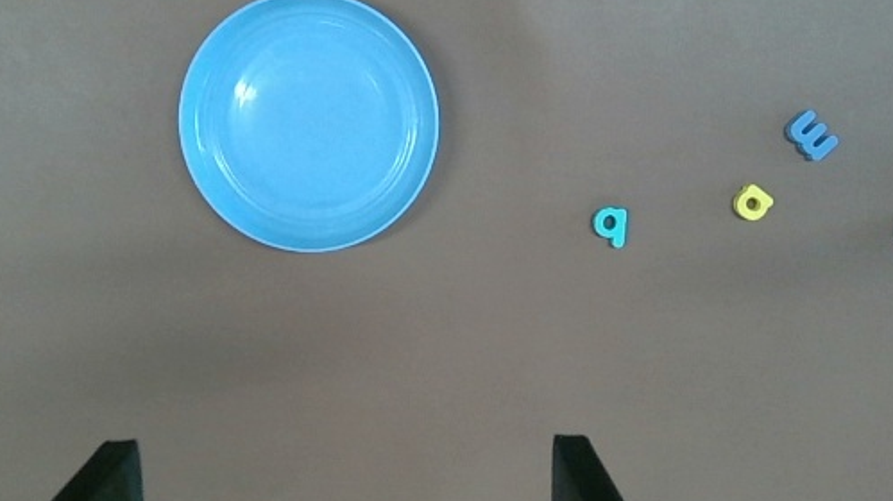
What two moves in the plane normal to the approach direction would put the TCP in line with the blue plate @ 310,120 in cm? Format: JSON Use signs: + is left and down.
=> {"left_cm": 5.6, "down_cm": -8.2}
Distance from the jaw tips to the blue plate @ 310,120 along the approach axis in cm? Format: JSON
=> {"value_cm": 38.8}
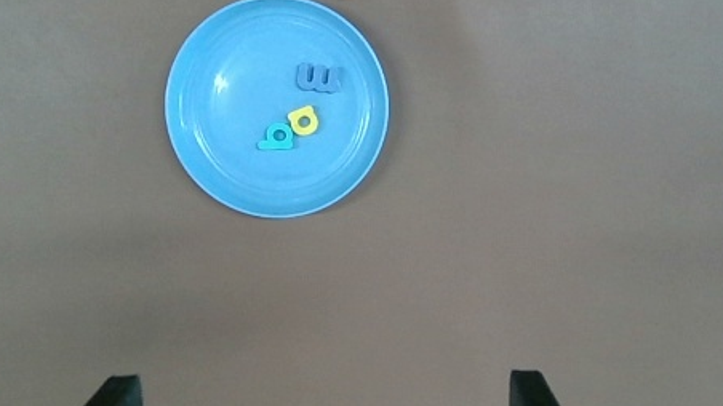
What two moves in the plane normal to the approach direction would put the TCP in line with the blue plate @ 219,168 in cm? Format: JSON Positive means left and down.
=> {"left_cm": 12.6, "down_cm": -1.0}
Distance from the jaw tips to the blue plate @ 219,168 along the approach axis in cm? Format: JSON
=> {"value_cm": 40.8}
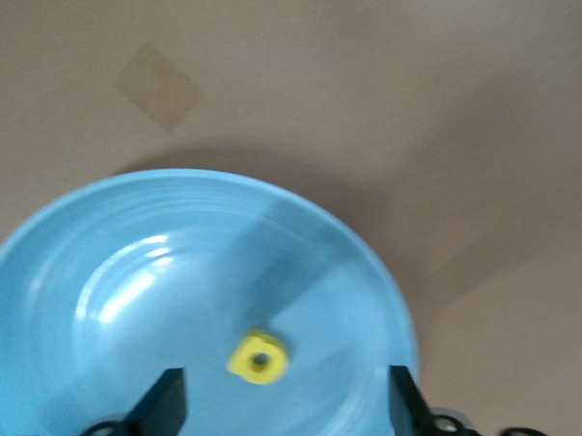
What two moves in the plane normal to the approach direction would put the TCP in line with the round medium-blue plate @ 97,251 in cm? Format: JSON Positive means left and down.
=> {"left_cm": 8.6, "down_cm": -5.5}
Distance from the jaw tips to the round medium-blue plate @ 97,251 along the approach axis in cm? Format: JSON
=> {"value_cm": 0.7}
